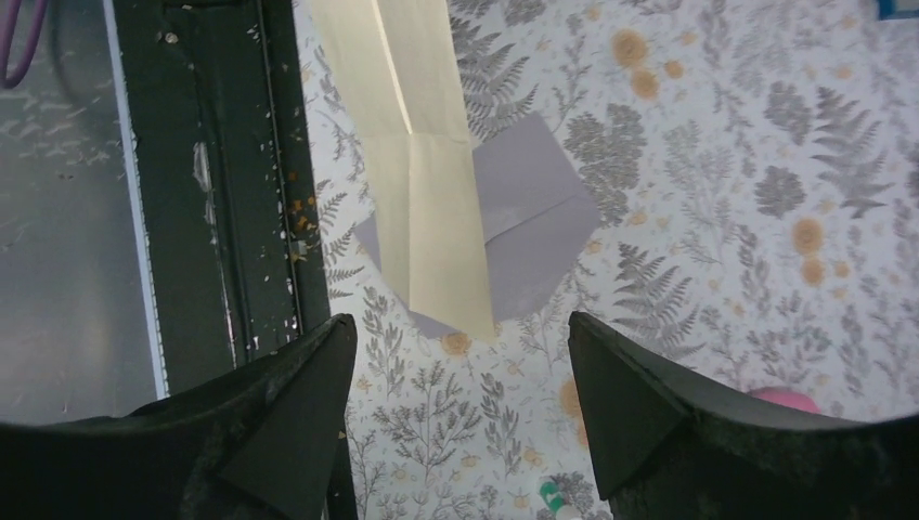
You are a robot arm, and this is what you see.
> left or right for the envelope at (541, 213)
right
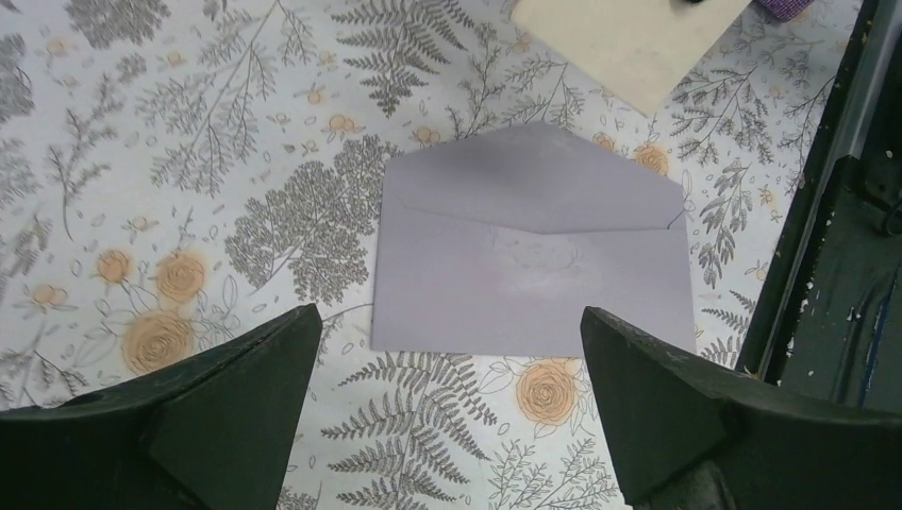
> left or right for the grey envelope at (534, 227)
right
